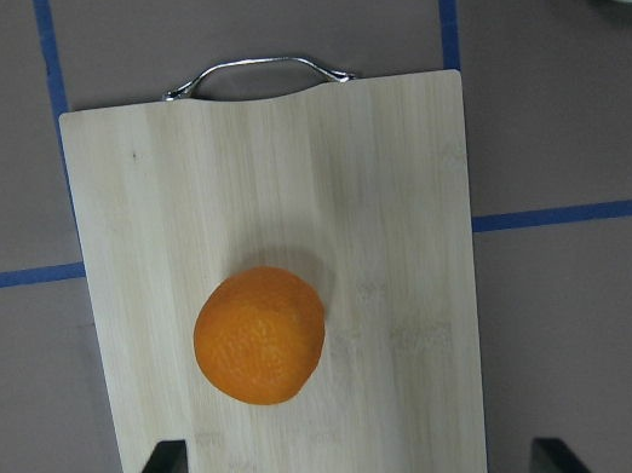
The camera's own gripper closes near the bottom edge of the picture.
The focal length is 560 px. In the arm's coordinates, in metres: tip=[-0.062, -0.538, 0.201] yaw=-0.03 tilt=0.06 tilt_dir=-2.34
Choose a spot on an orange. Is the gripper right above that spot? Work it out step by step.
Orange: at (260, 323)
Spot straight below the gripper: (344, 295)
Offset right in the picture ≈ -0.043 m
Offset up in the picture ≈ 0.004 m
Picture right, in the arm's axes = (cos(yaw), sin(yaw)) = (cos(-0.03), sin(-0.03)) = (1.000, -0.030)
Picture up, in the arm's axes = (-sin(yaw), cos(yaw)) = (0.030, 1.000)
Move = offset right × picture right + offset up × picture up = -0.043 × (1.000, -0.030) + 0.004 × (0.030, 1.000) = (-0.043, 0.005) m
New position = tip + move = (-0.062, -0.538) + (-0.043, 0.005) = (-0.105, -0.533) m
Length of the move = √((-0.043)² + 0.005²) = 0.043 m
Lined up (within 0.02 m)? 0.043 ≥ 0.02, so no
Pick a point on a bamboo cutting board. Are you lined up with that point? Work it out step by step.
Bamboo cutting board: at (333, 183)
Spot straight below the gripper: (344, 295)
Offset right in the picture ≈ -0.006 m
Offset up in the picture ≈ 0.071 m
Picture right, in the arm's axes = (cos(yaw), sin(yaw)) = (cos(-0.03), sin(-0.03)) = (1.000, -0.030)
Picture up, in the arm's axes = (-sin(yaw), cos(yaw)) = (0.030, 1.000)
Move = offset right × picture right + offset up × picture up = -0.006 × (1.000, -0.030) + 0.071 × (0.030, 1.000) = (-0.004, 0.071) m
New position = tip + move = (-0.062, -0.538) + (-0.004, 0.071) = (-0.066, -0.467) m
Length of the move = √((-0.004)² + 0.071²) = 0.071 m
Lined up (within 0.02 m)? 0.071 ≥ 0.02, so no
